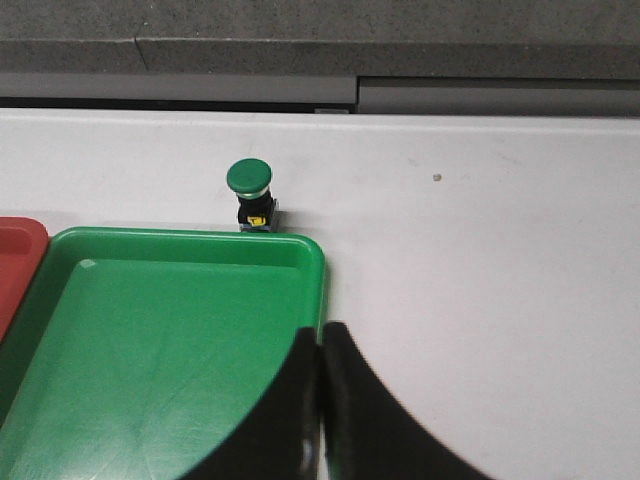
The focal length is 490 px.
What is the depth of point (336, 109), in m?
0.569
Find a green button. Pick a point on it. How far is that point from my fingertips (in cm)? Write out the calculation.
Where the fingertips would meet: pixel (329, 363), depth ≈ 11.7 cm
Green button: pixel (250, 174), depth ≈ 40.8 cm
Ahead = object depth - fingertip depth = 40.8 - 11.7 = 29.1 cm
Right of the fingertips ≈ -5.8 cm
Down from the fingertips ≈ -7.7 cm
Straight-line distance = √(ahead² + right² + down²) = √(29.1² + (-5.8)² + (-7.7)²) = 30.7 cm
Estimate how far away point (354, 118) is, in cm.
55.5
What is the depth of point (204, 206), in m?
0.491
